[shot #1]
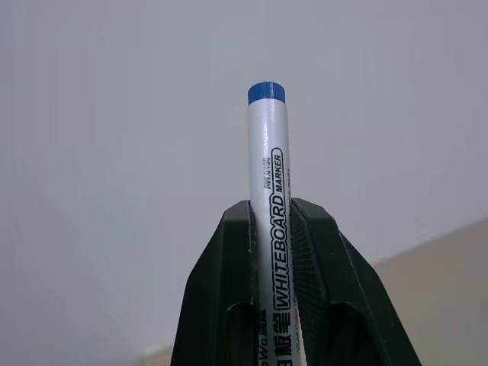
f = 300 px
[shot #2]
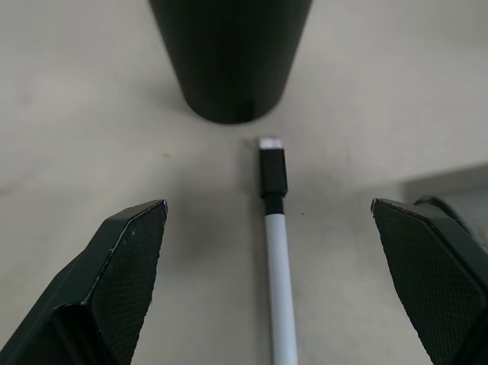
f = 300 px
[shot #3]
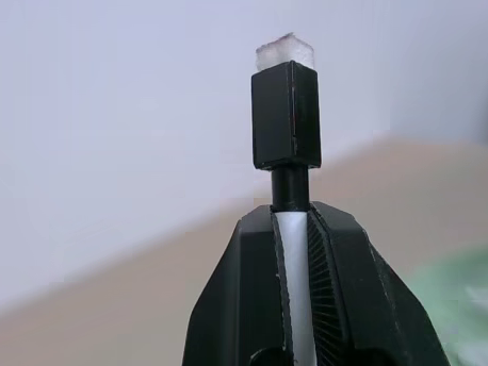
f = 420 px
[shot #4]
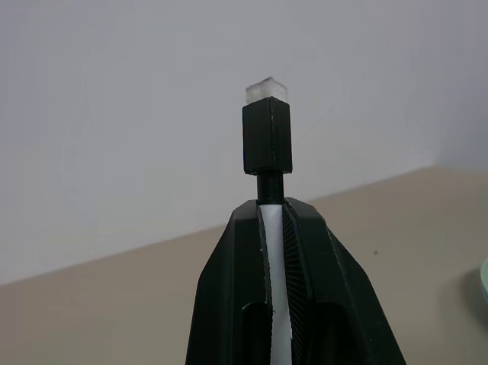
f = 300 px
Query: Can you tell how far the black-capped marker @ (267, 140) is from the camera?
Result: ~3.7 inches
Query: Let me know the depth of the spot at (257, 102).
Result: ~3.9 inches
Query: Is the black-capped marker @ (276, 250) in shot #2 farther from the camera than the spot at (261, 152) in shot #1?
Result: yep
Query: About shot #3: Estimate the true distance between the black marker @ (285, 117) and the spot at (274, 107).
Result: ~0.2 inches
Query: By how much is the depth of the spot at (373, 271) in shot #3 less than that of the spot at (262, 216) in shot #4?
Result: 0.9 inches
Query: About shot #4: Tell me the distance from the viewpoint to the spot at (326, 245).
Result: ~2.7 inches
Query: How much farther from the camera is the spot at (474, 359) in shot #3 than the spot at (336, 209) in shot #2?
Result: 5.5 inches
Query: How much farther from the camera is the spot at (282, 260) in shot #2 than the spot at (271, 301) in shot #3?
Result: 3.2 inches
